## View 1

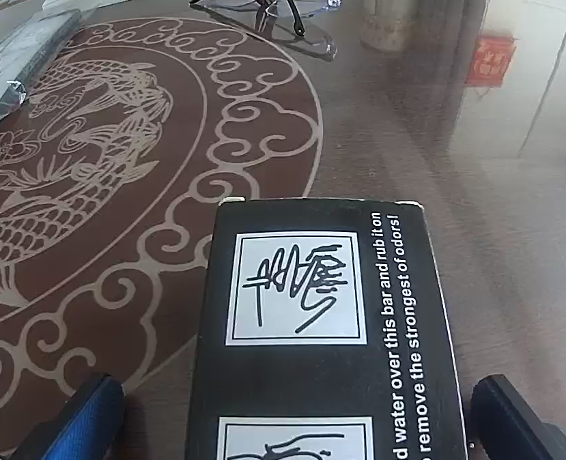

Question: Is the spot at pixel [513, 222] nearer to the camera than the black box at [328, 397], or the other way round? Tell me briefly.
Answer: Looks like the black box at [328, 397].

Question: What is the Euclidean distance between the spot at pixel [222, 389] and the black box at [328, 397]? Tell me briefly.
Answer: I get 22 millimetres.

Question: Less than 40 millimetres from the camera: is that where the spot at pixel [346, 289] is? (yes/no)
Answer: No

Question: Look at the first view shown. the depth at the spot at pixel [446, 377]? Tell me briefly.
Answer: Close to 82 millimetres.

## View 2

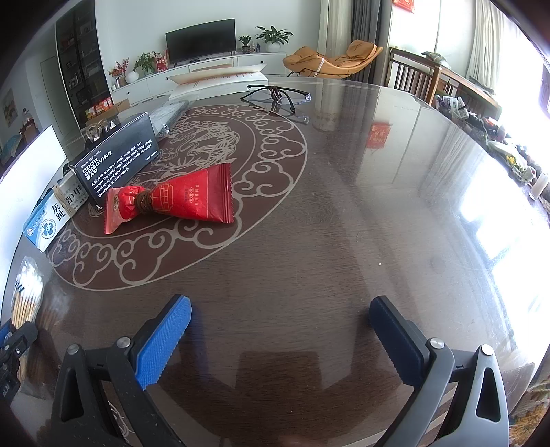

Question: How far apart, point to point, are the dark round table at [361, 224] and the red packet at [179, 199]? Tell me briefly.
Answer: Roughly 134 millimetres in a straight line.

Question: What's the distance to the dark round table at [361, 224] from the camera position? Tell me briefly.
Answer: 150 millimetres or so.

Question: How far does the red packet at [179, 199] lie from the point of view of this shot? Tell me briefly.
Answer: Maybe 138 millimetres.

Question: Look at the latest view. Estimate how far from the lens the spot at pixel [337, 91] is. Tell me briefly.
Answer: Roughly 367 millimetres from the viewpoint.

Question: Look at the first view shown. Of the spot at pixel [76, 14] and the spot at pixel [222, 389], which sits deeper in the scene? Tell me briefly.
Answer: That would be the spot at pixel [76, 14].

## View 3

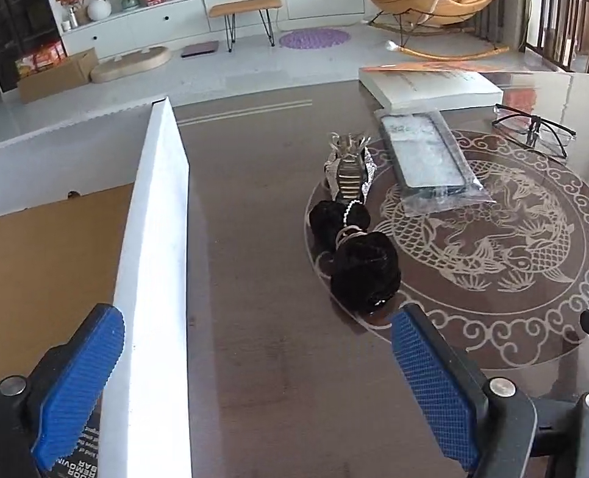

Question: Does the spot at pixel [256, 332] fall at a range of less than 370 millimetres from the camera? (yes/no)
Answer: Yes

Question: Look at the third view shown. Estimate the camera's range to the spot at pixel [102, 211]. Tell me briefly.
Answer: 404 millimetres, roughly.

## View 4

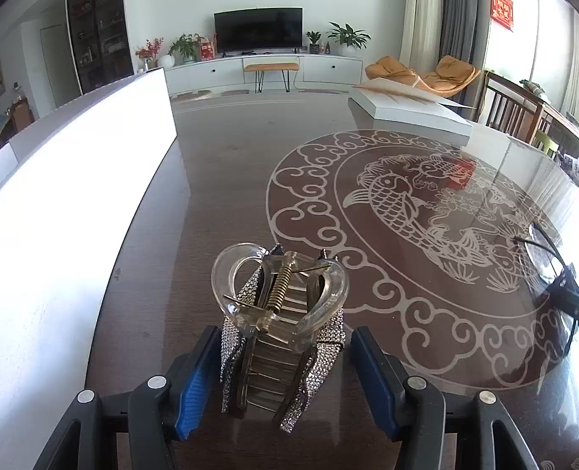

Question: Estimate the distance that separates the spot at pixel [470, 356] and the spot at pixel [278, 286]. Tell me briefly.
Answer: It's about 120 millimetres.

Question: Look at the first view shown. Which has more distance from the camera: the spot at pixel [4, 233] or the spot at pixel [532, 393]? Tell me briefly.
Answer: My answer is the spot at pixel [4, 233].

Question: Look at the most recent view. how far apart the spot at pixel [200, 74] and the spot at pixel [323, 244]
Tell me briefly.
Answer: ~2853 millimetres

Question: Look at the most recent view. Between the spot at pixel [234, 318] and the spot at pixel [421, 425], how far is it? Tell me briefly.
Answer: Best guess: 73 millimetres.

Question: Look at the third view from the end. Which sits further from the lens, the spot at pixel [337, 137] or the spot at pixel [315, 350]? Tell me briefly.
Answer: The spot at pixel [337, 137] is the more distant one.

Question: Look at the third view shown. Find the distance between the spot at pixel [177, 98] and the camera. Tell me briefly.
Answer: That's 1902 millimetres.

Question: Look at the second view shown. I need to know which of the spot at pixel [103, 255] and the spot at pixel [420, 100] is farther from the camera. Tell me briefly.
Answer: The spot at pixel [420, 100], I'd say.

